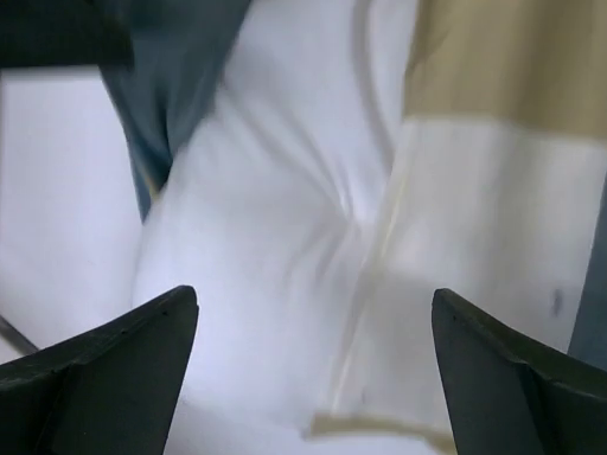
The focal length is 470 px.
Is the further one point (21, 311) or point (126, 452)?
point (21, 311)

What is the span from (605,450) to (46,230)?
24.71 inches

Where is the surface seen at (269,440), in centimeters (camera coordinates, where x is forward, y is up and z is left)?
(40.2, -18.5, 2.9)

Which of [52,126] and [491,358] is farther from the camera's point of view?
[52,126]

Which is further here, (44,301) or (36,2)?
(44,301)

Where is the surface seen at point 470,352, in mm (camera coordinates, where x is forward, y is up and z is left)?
(107, -30, -39)

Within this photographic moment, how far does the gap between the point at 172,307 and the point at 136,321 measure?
0.062ft

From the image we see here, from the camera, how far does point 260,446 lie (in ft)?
1.34

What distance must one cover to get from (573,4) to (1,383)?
20.8 cm

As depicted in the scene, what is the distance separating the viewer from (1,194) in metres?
0.63

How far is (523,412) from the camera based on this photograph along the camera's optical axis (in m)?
0.08

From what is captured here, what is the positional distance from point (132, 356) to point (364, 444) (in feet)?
0.95

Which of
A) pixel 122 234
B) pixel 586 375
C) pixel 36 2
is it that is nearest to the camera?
pixel 586 375

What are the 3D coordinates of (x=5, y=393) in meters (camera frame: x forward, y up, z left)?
(0.068, -0.024, 0.042)

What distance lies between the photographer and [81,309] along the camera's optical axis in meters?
0.55

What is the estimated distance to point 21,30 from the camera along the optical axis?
0.17 meters

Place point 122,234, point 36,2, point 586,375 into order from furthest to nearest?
1. point 122,234
2. point 36,2
3. point 586,375

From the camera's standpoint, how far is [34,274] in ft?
1.98

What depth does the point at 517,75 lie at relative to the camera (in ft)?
0.60

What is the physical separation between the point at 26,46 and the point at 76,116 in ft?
1.25

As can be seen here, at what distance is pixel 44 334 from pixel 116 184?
0.851 ft

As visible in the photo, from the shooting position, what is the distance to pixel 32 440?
0.233ft

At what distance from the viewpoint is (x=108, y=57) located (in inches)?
6.76
